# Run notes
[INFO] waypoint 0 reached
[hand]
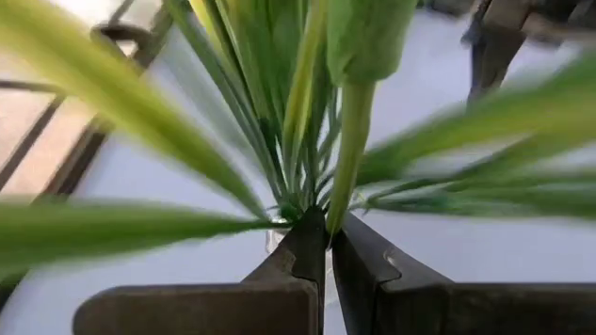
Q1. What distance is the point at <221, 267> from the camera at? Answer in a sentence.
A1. Relative to the camera, the point at <221, 267> sits at a depth of 11.5in.

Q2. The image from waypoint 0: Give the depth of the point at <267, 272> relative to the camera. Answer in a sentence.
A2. The point at <267, 272> has a depth from the camera of 2.4in.

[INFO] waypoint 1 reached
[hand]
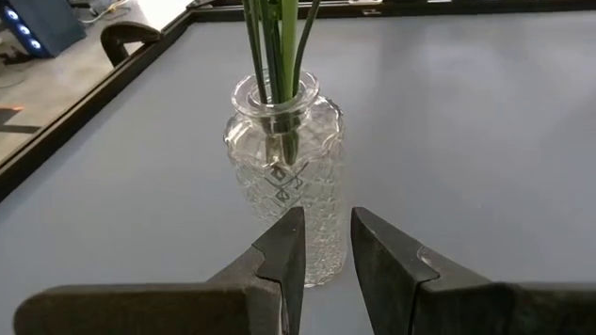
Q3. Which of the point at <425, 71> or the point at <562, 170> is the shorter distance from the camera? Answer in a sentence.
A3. Depth-wise, of the point at <425, 71> and the point at <562, 170>, the nearer is the point at <562, 170>.

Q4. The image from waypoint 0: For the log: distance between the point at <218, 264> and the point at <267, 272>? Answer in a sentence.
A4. The segment joining the point at <218, 264> and the point at <267, 272> has a length of 9.9in.

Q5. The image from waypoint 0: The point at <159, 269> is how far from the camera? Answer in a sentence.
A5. The point at <159, 269> appears at a camera distance of 11.7in.

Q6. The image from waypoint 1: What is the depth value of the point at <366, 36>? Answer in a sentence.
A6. The estimated depth of the point at <366, 36> from the camera is 16.5in.

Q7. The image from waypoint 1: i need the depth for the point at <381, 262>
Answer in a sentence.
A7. The point at <381, 262> is at a depth of 2.9in.

